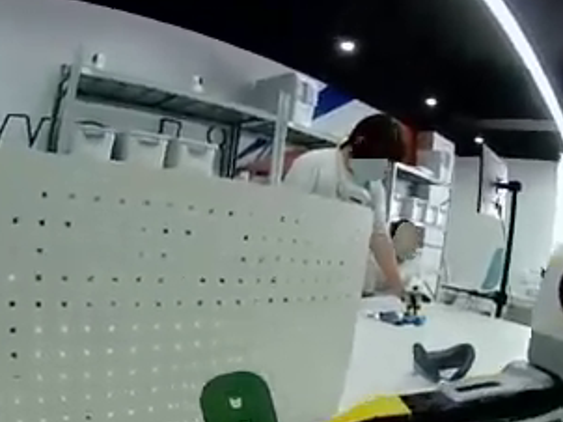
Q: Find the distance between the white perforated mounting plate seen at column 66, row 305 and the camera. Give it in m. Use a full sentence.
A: Relative to the camera, the white perforated mounting plate seen at column 66, row 305 sits at a depth of 0.33 metres.
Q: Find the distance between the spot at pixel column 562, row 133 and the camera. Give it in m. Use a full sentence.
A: Relative to the camera, the spot at pixel column 562, row 133 sits at a depth of 3.89 metres.
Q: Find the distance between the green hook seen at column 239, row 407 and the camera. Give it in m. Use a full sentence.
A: Relative to the camera, the green hook seen at column 239, row 407 sits at a depth of 0.12 metres.
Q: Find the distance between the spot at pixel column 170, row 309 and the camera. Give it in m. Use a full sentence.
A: Relative to the camera, the spot at pixel column 170, row 309 sits at a depth of 0.40 metres.
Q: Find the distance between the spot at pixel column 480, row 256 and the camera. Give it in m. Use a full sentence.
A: Relative to the camera, the spot at pixel column 480, row 256 sits at a depth of 4.84 metres.
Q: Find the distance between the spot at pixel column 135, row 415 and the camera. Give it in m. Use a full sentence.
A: Relative to the camera, the spot at pixel column 135, row 415 sits at a depth of 0.38 metres.
